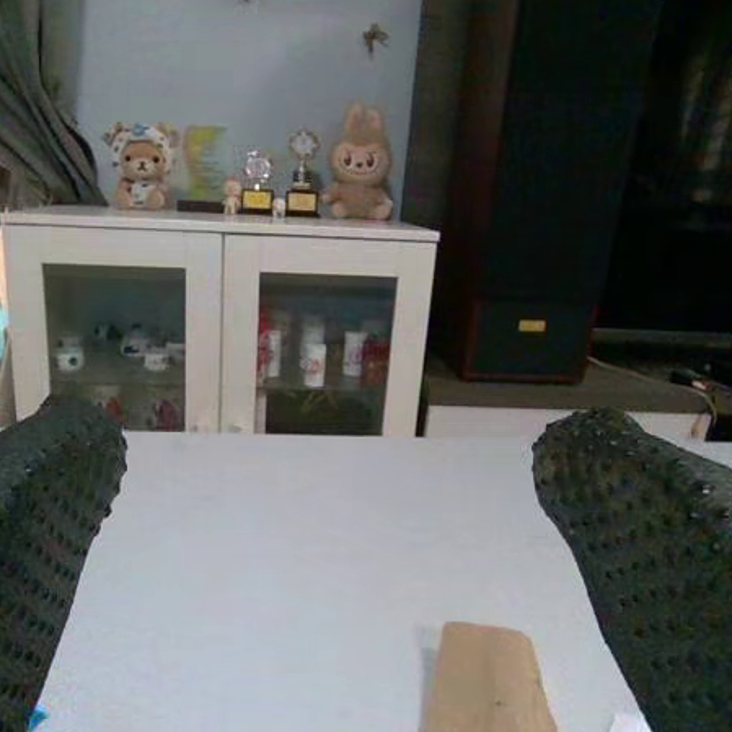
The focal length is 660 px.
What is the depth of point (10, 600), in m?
0.067
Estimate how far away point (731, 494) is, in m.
0.072
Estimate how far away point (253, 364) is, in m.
1.102
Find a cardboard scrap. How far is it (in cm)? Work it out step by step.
Location: (481, 698)
Endpoints: (421, 696), (546, 696)
Span in the image = 546 - 421 = 125 px
True span ≈ 6.3 cm
Distance from the camera = focal length * true span / span in the image = 660 * 6.3 / 125 = 33.3 cm
